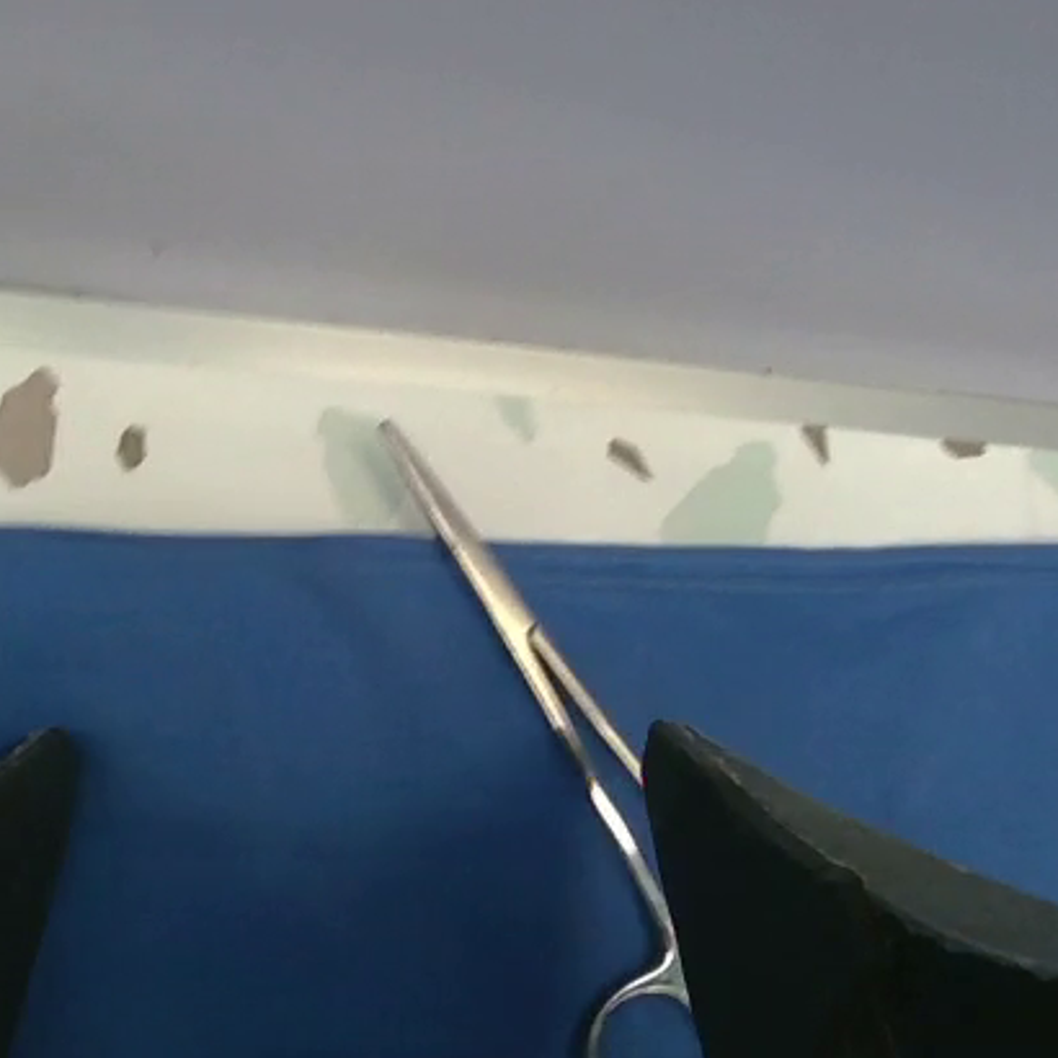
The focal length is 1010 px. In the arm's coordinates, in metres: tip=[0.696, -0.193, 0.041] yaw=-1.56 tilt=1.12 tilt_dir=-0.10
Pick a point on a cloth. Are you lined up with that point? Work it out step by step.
Cloth: pixel (344, 917)
Going straight down, the gripper lands at: (346, 753)
Gap right in the image ≈ 0.000 m
Gap up in the image ≈ -0.025 m
Image right, in the arm's axes = (cos(yaw), sin(yaw)) = (cos(-1.56), sin(-1.56)) = (0.011, -1.000)
Image up, in the arm's axes = (-sin(yaw), cos(yaw)) = (1.000, 0.011)
Move = gap right · image right + gap up · image up = 0.000 · (0.011, -1.000) + (-0.025) · (1.000, 0.011) = (-0.025, 0.000) m
Goal = tip + move = (0.696, -0.193) + (-0.025, 0.000) = (0.671, -0.193) m
Distance to move = √((-0.025)² + 0.000²) = 0.025 m
Lined up (within 0.02 m)? 0.025 ≥ 0.02, so no
